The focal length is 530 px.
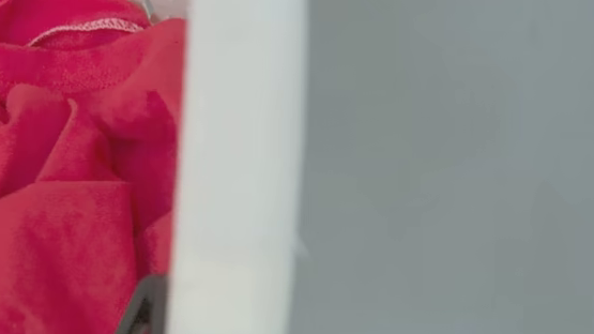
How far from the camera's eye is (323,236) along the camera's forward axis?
0.20 metres

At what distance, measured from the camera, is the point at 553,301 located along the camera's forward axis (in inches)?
7.71

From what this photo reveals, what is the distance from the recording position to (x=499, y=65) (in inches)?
8.18

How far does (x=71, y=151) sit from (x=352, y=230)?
0.11m

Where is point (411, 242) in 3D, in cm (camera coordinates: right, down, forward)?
(4.0, 2.8, 19.9)

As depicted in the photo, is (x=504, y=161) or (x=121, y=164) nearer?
(x=121, y=164)

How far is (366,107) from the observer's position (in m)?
0.21

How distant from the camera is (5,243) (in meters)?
0.13

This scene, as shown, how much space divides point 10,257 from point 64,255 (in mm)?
14

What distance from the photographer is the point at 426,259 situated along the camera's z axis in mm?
198

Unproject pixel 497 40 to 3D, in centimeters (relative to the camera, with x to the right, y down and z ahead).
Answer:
(6.9, -4.4, 20.9)

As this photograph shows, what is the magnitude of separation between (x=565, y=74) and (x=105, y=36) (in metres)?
0.16

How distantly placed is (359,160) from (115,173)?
0.09 m

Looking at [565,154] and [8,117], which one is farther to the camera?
[565,154]

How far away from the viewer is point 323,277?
198mm

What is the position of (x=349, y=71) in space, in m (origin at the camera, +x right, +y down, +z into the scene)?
(0.019, -0.035, 0.208)

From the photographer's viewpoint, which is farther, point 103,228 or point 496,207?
point 496,207

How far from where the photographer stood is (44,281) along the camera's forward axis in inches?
4.94

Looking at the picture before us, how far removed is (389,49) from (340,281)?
0.09 meters

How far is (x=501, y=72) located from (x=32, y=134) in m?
0.16

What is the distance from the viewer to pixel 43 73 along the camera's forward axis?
0.532 ft
